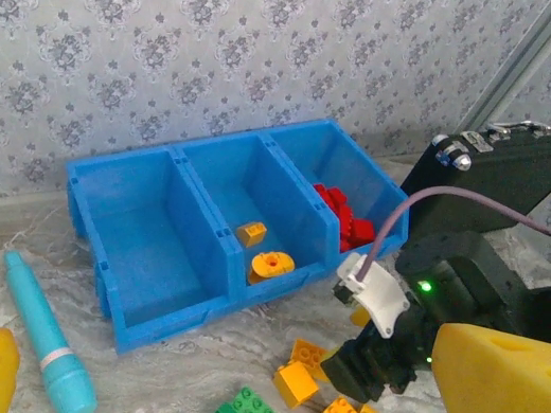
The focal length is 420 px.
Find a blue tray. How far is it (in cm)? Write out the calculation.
Pixel: (159, 211)
Edge pixels: (214, 137), (269, 300)
Span in the image = sqrt((269 - 214)^2 + (300 - 137)^2) = 172 px
Physical span: about 24.5 cm
Depth = focal length * physical span / span in the image = 420 * 24.5 / 172 = 59.8 cm
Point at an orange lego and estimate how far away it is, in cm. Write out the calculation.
Pixel: (292, 380)
Edge pixels: (279, 392), (310, 373)
Span in the image = sqrt((310 - 279)^2 + (392 - 373)^2) = 36 px
Physical span: about 4.3 cm
Depth = focal length * physical span / span in the image = 420 * 4.3 / 36 = 50.2 cm
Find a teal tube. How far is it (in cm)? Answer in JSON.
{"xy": [69, 388], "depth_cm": 42.2}
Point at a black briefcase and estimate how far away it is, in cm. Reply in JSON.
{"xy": [502, 163], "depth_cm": 56.9}
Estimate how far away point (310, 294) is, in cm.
60.7
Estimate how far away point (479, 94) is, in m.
0.865
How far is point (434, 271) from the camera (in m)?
0.322
